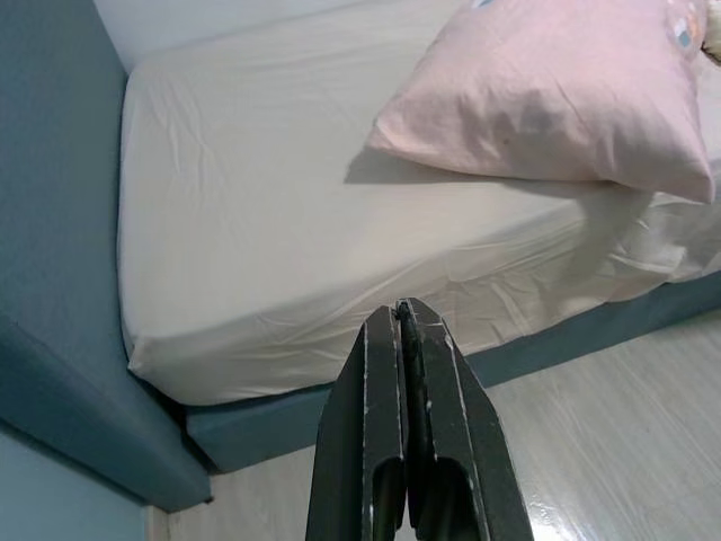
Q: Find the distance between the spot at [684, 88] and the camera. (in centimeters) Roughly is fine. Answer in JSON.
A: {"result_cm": 55}
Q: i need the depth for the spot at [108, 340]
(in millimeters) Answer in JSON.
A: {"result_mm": 560}
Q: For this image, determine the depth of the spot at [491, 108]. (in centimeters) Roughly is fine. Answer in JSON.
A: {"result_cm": 58}
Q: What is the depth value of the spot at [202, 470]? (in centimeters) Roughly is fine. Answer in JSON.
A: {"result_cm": 79}
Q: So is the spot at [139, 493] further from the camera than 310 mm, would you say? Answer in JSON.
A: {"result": true}
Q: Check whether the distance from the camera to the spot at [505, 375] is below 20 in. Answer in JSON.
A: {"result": false}
